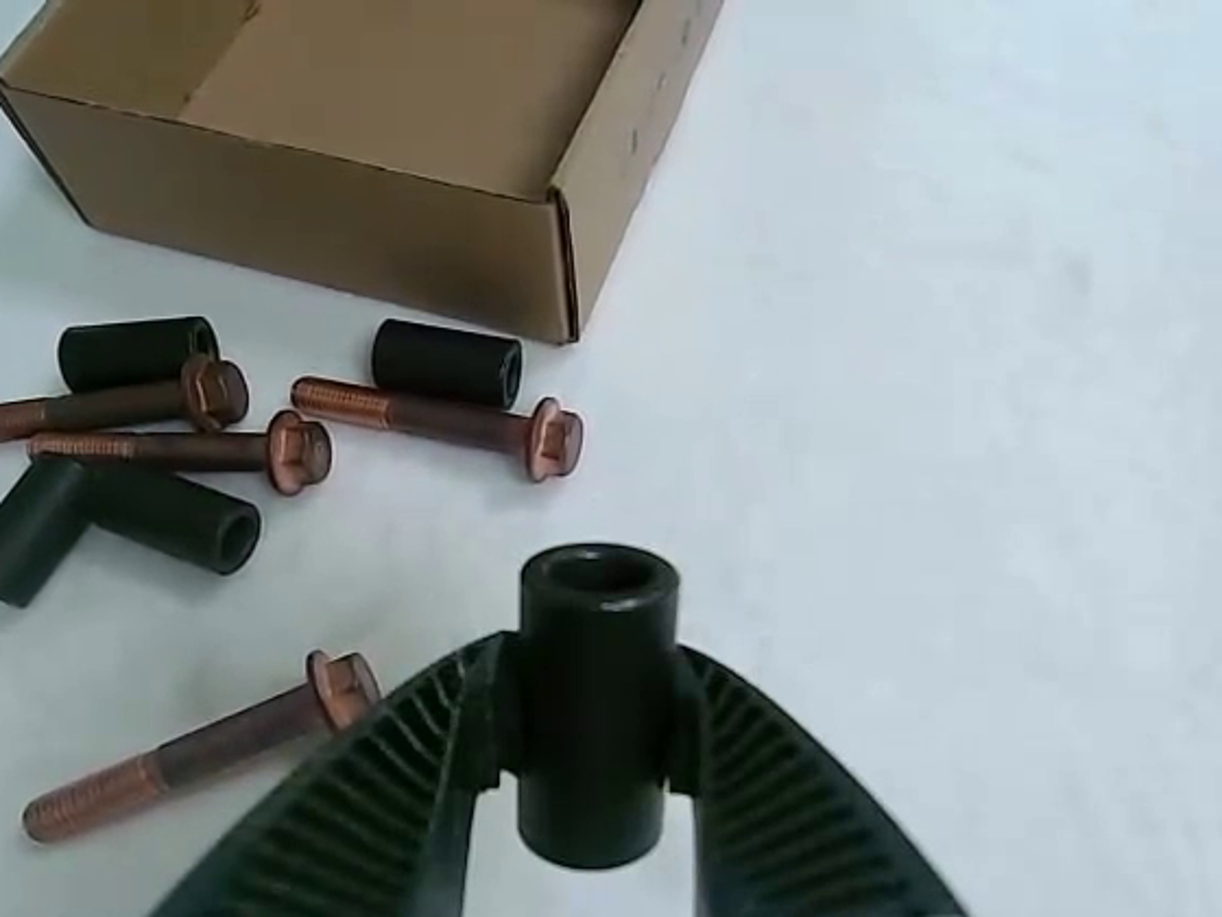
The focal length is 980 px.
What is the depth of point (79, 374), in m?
0.246
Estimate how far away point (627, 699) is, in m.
0.132
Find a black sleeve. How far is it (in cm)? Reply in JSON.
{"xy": [594, 594], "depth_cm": 13.0}
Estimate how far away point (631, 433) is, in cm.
24.7
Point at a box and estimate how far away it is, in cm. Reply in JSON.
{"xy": [341, 208], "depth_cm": 23.7}
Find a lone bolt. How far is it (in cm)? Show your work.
Position in the image: (193, 756)
Opposite edges: (41, 842), (369, 669)
Span in pixels = √((369 - 41)² + (842 - 669)²) = 371 px
Real span ≈ 7.4 cm
Distance = focal length · real span / span in pixels = 980 · 7.4 / 371 = 19.5 cm
